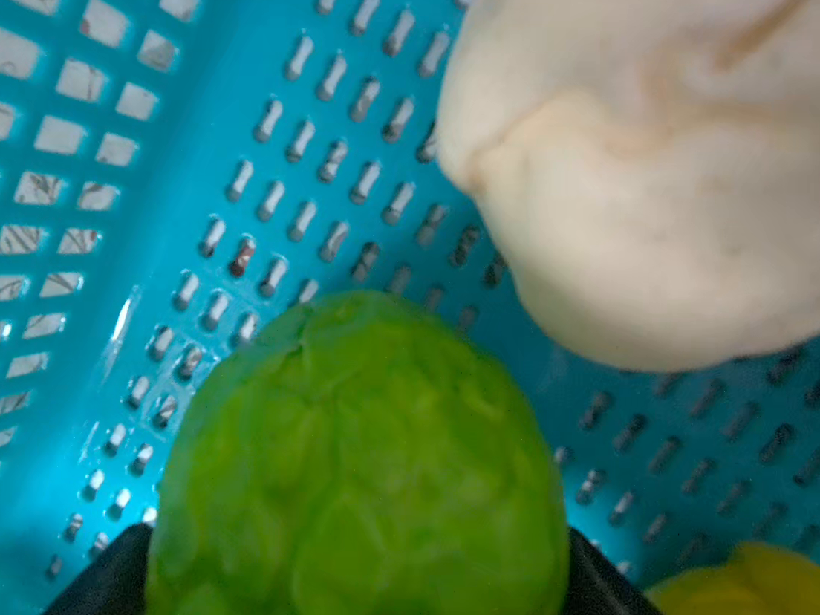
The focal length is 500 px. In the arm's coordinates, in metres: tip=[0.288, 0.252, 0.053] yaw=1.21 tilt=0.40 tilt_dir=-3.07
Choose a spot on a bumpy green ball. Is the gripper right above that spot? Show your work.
Bumpy green ball: at (355, 509)
Going straight down, the gripper lands at: (347, 556)
Gap right in the image ≈ 0.005 m
Gap up in the image ≈ 0.022 m
Image right, in the arm's axes = (cos(yaw), sin(yaw)) = (cos(1.21), sin(1.21)) = (0.353, 0.936)
Image up, in the arm's axes = (-sin(yaw), cos(yaw)) = (-0.936, 0.353)
Move = gap right × image right + gap up × image up = 0.005 × (0.353, 0.936) + 0.022 × (-0.936, 0.353) = (-0.019, 0.012) m
Goal = tip + move = (0.288, 0.252) + (-0.019, 0.012) = (0.269, 0.264) m
Length of the move = √((-0.019)² + 0.012²) = 0.022 m
Lined up (within 0.02 m)? 0.022 ≥ 0.02, so no
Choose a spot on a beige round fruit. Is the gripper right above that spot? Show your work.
Beige round fruit: at (726, 108)
Going straight down, the gripper lands at: (347, 556)
Gap right in the image ≈ 0.042 m
Gap up in the image ≈ 0.069 m
Image right, in the arm's axes = (cos(yaw), sin(yaw)) = (cos(1.21), sin(1.21)) = (0.353, 0.936)
Image up, in the arm's axes = (-sin(yaw), cos(yaw)) = (-0.936, 0.353)
Move = gap right × image right + gap up × image up = 0.042 × (0.353, 0.936) + 0.069 × (-0.936, 0.353) = (-0.050, 0.064) m
Goal = tip + move = (0.288, 0.252) + (-0.050, 0.064) = (0.238, 0.316) m
Length of the move = √((-0.050)² + 0.064²) = 0.081 m
Lined up (within 0.02 m)? 0.081 ≥ 0.02, so no
